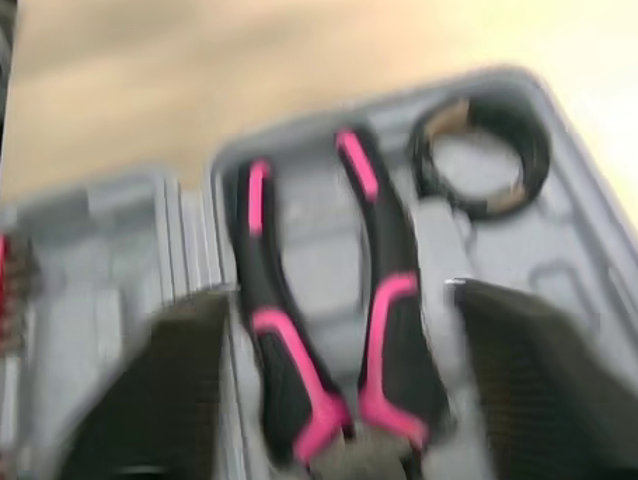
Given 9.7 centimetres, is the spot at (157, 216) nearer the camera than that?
no
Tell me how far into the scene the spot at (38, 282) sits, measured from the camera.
19.6 centimetres
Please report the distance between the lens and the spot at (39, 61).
27.2 centimetres
